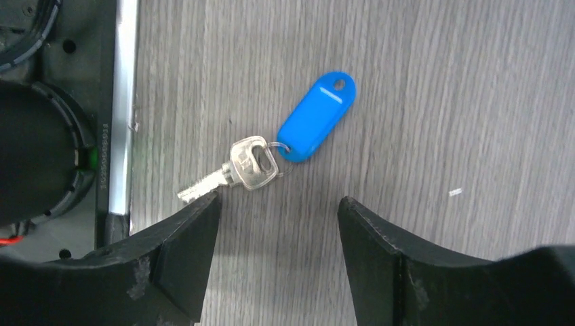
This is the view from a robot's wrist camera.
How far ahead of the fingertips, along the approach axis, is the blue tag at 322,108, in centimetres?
2.7
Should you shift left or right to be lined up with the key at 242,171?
left
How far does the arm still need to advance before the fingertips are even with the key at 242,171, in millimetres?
11
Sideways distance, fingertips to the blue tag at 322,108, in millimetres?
right: 21
